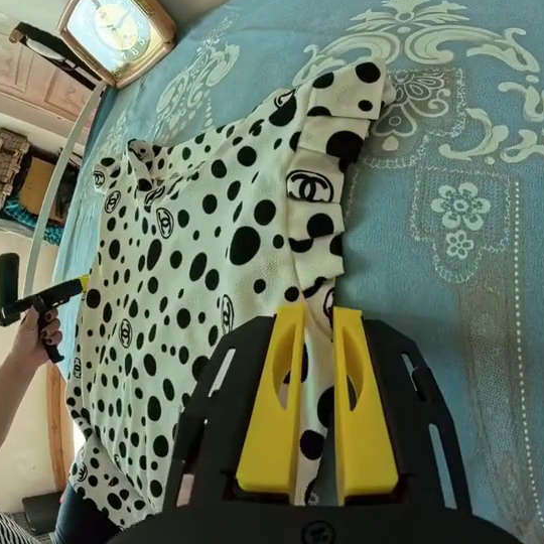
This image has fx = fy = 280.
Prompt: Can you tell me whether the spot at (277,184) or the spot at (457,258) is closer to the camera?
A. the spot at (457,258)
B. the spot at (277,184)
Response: A

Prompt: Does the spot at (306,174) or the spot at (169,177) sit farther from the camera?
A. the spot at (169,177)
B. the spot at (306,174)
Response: A

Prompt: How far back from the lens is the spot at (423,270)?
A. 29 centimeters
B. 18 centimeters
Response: B

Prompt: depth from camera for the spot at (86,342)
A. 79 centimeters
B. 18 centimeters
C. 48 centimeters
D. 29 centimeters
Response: C

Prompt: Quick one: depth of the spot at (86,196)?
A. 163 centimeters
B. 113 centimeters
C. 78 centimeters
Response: C

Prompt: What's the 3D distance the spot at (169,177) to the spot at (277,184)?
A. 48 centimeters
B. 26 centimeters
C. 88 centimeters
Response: B

